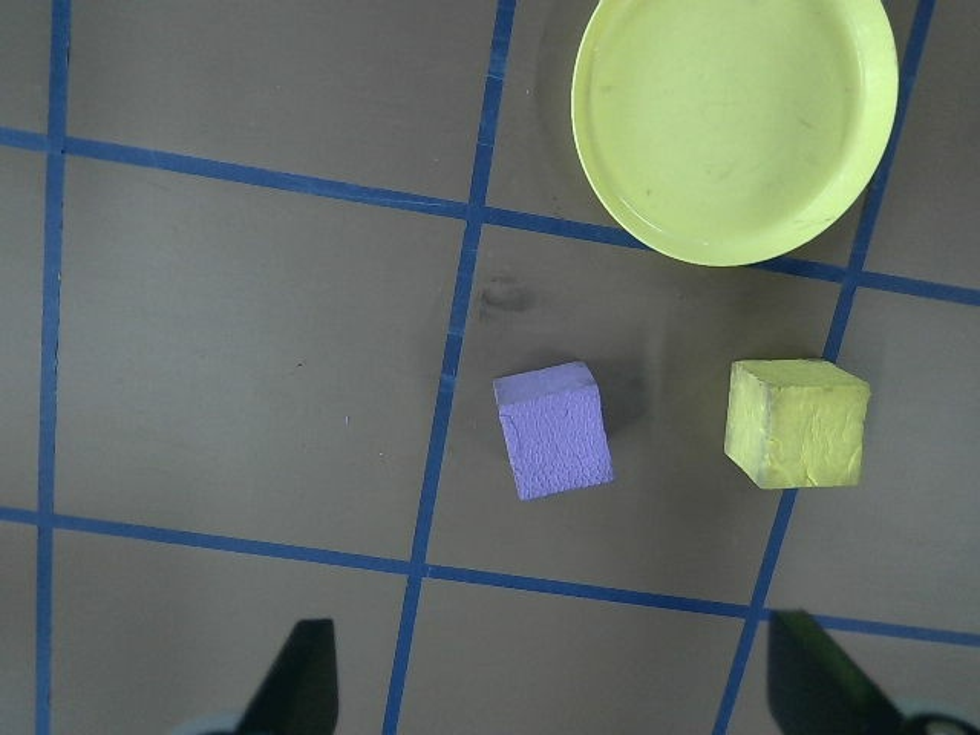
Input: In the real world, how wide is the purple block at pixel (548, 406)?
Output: 5.4 cm
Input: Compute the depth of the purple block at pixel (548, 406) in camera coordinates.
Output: 38.9 cm
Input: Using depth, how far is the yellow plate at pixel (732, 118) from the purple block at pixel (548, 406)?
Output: 20.0 cm
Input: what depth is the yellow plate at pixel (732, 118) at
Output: 41.1 cm
